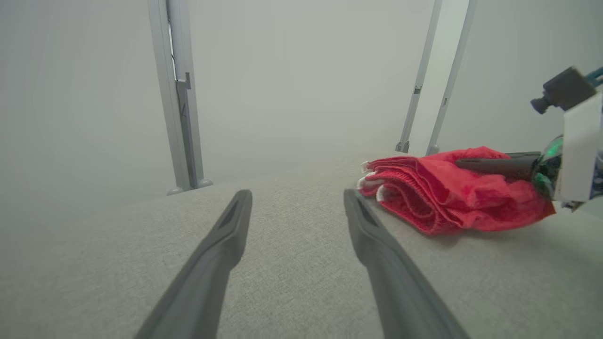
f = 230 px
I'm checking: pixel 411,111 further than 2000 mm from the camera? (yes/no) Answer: No.
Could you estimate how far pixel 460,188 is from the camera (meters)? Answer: About 0.237 m.
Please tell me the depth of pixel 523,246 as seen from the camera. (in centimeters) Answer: About 23.9 cm.
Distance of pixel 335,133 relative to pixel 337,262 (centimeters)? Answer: About 71.1 cm.
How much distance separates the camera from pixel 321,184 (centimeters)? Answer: About 34.9 cm.
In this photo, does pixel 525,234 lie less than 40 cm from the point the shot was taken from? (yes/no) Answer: Yes.
